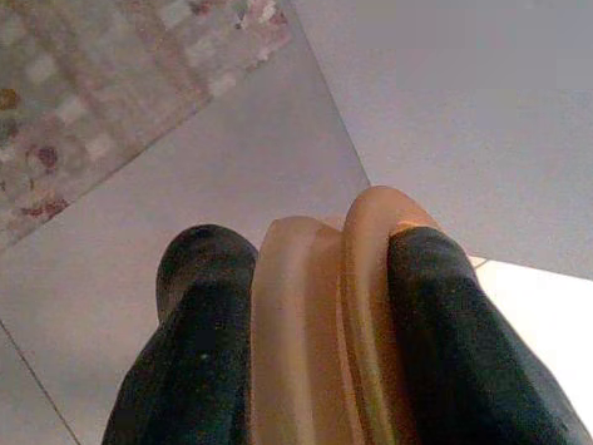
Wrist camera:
How far off is the point at column 410, row 64 from whoever took this picture, in mm? A rough figure will do. Approximately 486 mm.
need distance the orange plate-like dish at column 340, row 355 to the patterned mat at column 25, row 67
(in mm) A rough figure will do. Approximately 631 mm.
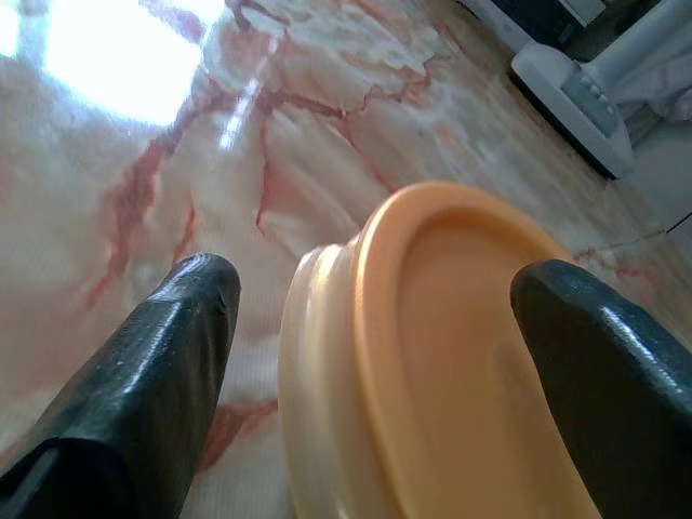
How far off is the point at column 178, row 112 from whoever took this picture, in mm? A rough figure will do. Approximately 173 mm.
need distance the point at column 354, row 184 to the point at column 202, row 437
(in mm) A rough figure will do. Approximately 159 mm.
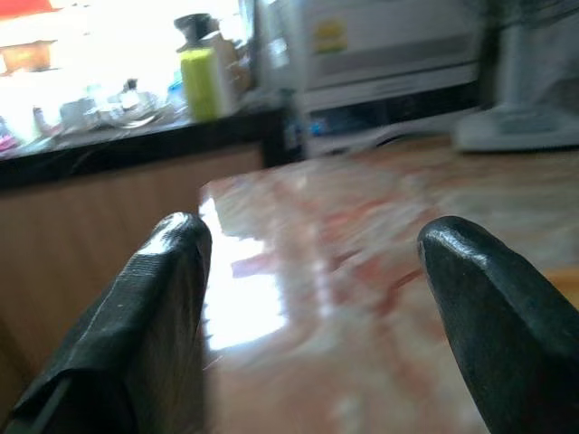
How far off is the yellow-green bottle at column 200, row 83 from whoever took this picture, in mm? A rough figure will do. Approximately 1169 mm.
need distance the point at column 38, row 146 to the yellow-green bottle at column 200, row 83
(in mm) A rough figure will do. Approximately 527 mm.
